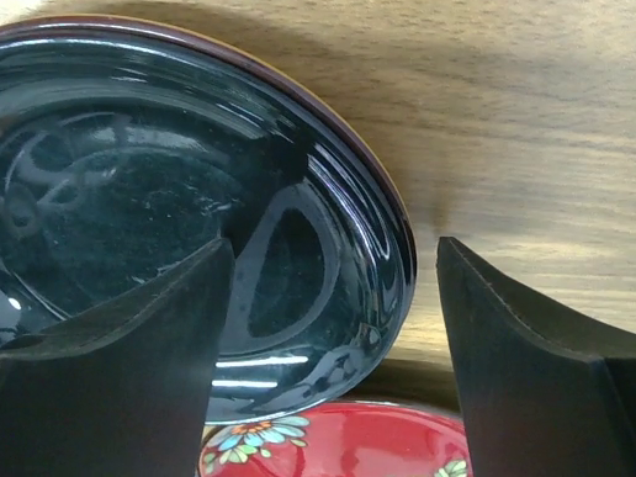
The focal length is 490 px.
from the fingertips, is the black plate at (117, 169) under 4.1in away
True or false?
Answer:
True
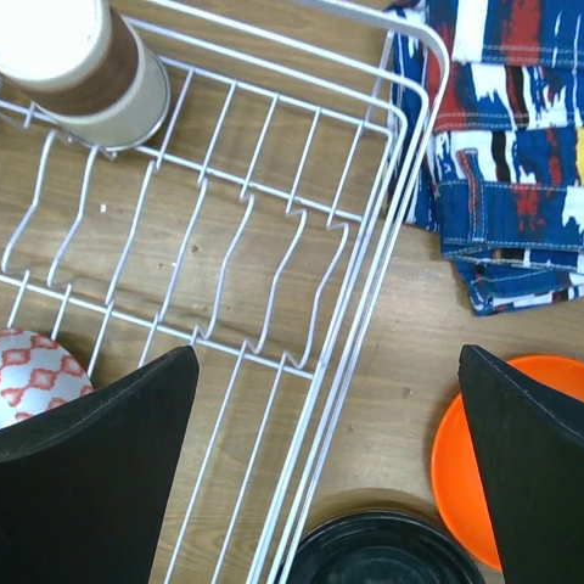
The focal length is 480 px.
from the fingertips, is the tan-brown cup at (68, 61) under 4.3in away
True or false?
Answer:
False
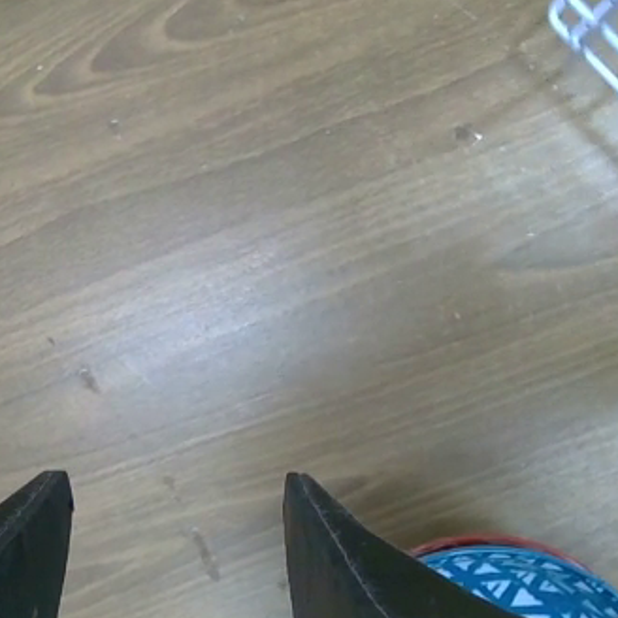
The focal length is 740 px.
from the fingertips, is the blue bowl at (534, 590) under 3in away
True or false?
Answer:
False
